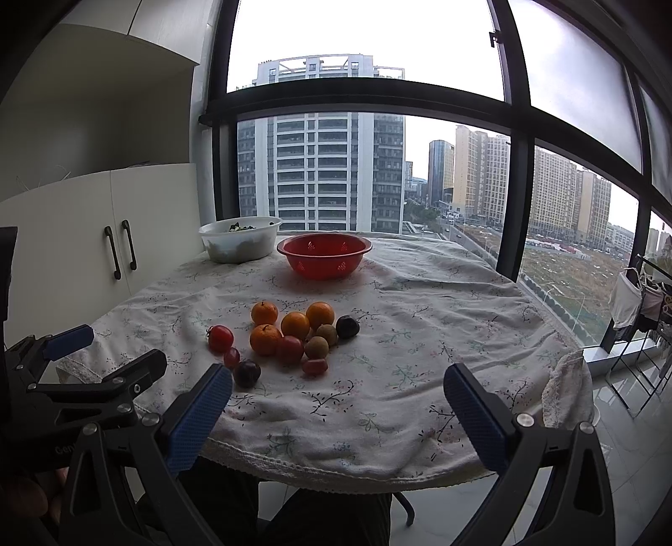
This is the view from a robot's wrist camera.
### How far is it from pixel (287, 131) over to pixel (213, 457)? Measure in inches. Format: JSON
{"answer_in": 38.9}

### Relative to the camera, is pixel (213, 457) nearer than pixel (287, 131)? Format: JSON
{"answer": true}

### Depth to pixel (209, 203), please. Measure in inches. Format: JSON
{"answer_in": 34.5}

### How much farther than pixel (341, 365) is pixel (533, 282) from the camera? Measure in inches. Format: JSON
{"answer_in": 24.5}

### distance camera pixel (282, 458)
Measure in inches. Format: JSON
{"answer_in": 6.8}

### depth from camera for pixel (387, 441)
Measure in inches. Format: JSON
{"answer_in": 7.3}

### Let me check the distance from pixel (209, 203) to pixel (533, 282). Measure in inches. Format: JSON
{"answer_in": 55.3}

